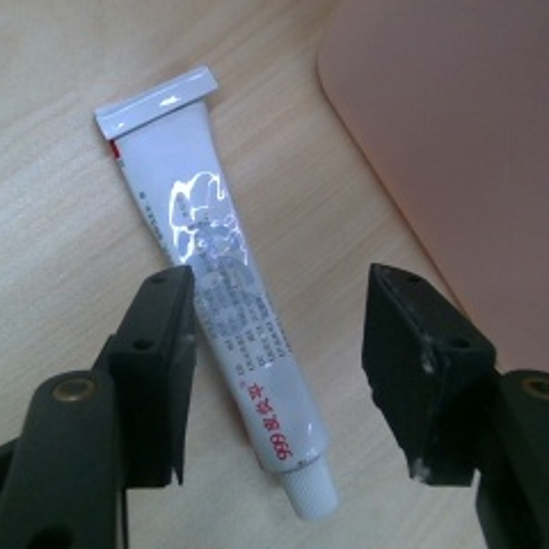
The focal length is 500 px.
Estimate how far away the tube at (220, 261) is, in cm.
13.6
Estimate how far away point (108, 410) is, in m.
0.07
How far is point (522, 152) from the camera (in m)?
0.11
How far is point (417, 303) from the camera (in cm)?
8.6
